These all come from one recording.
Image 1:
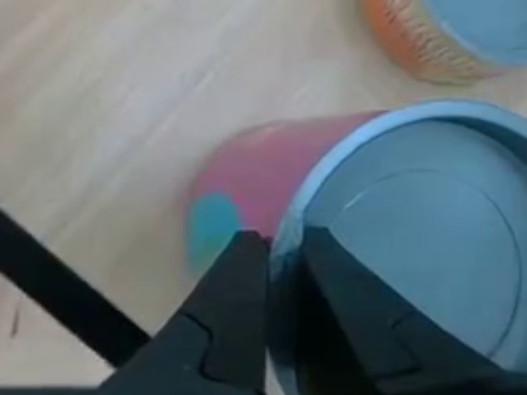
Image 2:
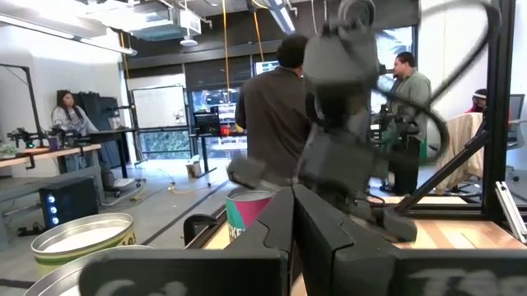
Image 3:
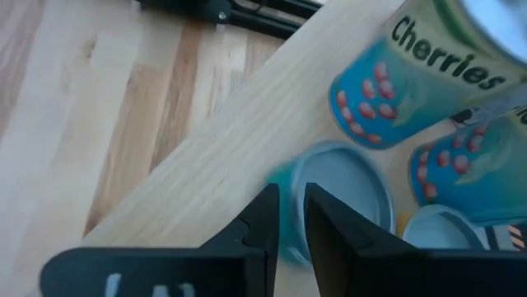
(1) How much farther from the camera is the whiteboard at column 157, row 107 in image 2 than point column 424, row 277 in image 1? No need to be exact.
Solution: 4.95 metres
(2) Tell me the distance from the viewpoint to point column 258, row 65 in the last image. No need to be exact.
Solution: ~0.33 metres
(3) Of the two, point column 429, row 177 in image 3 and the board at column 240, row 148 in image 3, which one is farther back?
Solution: point column 429, row 177 in image 3
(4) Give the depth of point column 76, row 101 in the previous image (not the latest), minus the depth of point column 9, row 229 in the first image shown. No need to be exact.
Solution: 3.61 metres
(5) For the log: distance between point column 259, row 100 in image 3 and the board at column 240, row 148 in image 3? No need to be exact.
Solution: ~0.03 metres
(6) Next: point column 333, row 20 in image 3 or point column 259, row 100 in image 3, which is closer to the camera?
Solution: point column 259, row 100 in image 3
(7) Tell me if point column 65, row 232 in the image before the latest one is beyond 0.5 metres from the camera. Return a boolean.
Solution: false
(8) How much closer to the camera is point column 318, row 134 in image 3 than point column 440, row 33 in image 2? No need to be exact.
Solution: 4.00 metres
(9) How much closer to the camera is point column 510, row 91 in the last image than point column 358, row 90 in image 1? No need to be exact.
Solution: 0.08 metres
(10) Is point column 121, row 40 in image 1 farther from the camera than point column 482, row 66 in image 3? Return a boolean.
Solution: true
